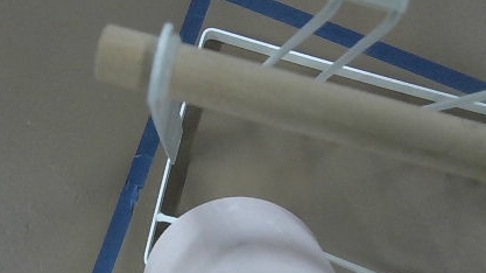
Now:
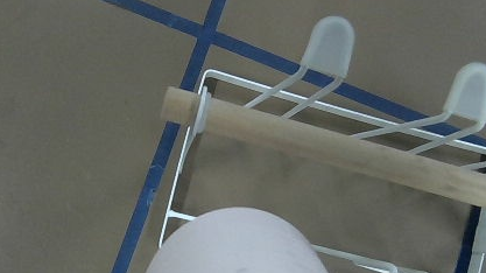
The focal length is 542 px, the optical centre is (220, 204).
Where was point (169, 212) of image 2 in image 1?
[158, 216]
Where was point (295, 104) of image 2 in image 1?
[317, 71]
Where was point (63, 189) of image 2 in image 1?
[23, 186]
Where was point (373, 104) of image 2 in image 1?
[426, 72]
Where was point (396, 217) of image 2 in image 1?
[456, 221]
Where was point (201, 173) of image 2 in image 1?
[199, 164]
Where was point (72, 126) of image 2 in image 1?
[34, 105]
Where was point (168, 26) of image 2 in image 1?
out of view
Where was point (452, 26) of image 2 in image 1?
out of view
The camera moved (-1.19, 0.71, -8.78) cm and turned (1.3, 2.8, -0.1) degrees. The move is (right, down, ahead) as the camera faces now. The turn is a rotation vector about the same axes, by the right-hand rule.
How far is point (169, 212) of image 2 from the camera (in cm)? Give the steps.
Match in image 1: (158, 216)
Lens distortion: small
Corrected for the turn = (158, 216) rotated by (-1.3, -2.8, 0.1) degrees = (131, 228)
Disparity in x = 131 - 169 = -38 px
Pixels from centre = 131 - 220 = -89 px
Depth = (focal length · move right - pixels from centre · move ahead) / disparity = (542 · (-1.19) - (-89) · (-8.78)) / (-38) = (-644.98 - 781.42) / (-38) = -1426.4 / (-38) = 37.5 cm
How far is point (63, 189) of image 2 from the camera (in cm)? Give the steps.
Match in image 1: (23, 186)
Lens distortion: small
Corrected for the turn = (23, 186) rotated by (-1.3, -2.8, 0.1) degrees = (-7, 198)
Disparity in x = -7 - 63 = -70 px
Pixels from centre = -7 - 220 = -227 px
Depth = (focal length · move right - pixels from centre · move ahead) / disparity = (542 · (-1.19) - (-227) · (-8.78)) / (-70) = (-644.98 - 1993.06) / (-70) = -2638.04 / (-70) = 37.7 cm
